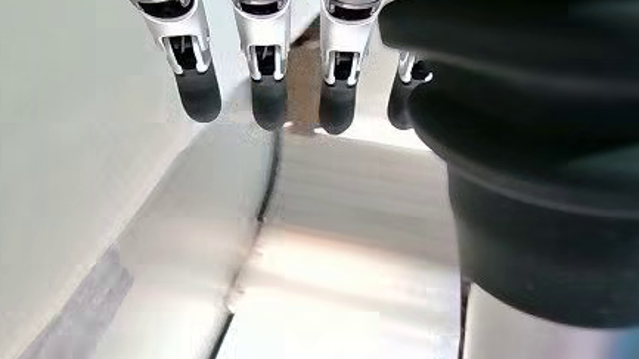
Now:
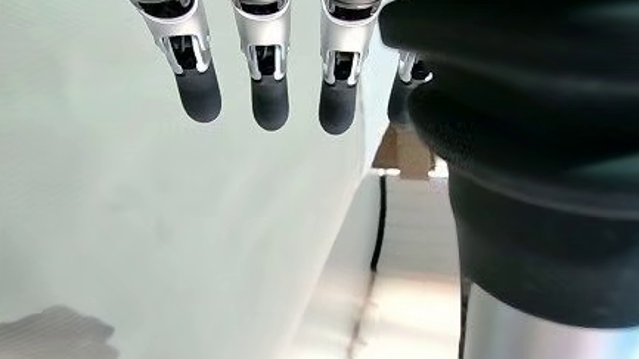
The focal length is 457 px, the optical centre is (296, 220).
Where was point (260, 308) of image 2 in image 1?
[1, 265]
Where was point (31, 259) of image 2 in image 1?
out of view
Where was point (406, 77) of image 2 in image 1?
on the gripper
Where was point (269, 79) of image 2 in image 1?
on the gripper
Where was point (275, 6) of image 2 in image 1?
on the gripper
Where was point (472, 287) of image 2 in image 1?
on the gripper
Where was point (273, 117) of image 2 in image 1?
on the gripper
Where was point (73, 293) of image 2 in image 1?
out of view
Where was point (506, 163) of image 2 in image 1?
on the gripper
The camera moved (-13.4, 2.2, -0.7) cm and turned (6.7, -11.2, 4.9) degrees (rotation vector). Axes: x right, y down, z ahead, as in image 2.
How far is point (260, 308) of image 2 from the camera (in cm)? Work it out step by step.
Same point in image 1: (1, 265)
Lens distortion: small
Corrected for the turn = (1, 265) rotated by (-6.7, 11.2, -4.9) degrees = (117, 333)
Shift in x = 117 - 260 = -143 px
Pixels from centre = 117 - 296 = -179 px
Depth = (focal length · move right - pixels from centre · move ahead) / shift = (457 · (-13.4) - (-179) · (-0.7)) / (-143) = (-6123.8 - 125.3) / (-143) = -6249.1 / (-143) = 43.7 cm
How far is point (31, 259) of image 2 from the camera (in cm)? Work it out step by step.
Same point in image 1: out of view, so can't triangulate
Depth ≈ 27.3 cm
